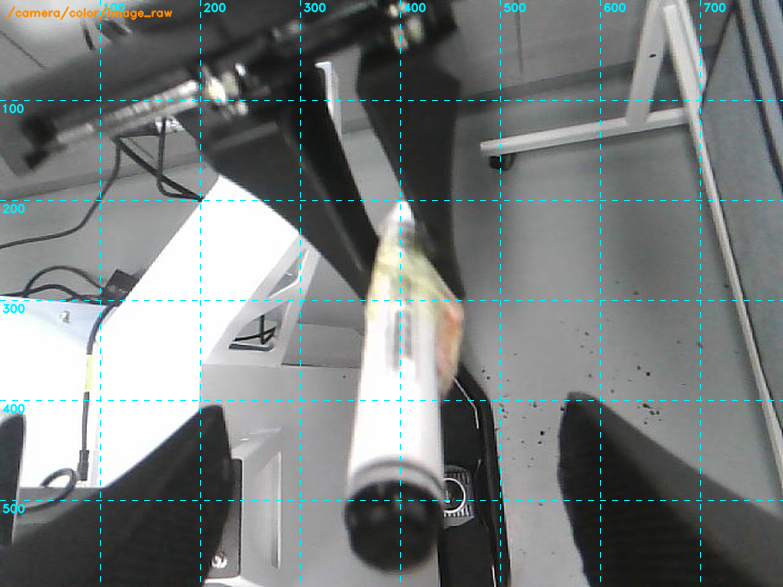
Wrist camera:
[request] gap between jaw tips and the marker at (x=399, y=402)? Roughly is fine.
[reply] 25 millimetres
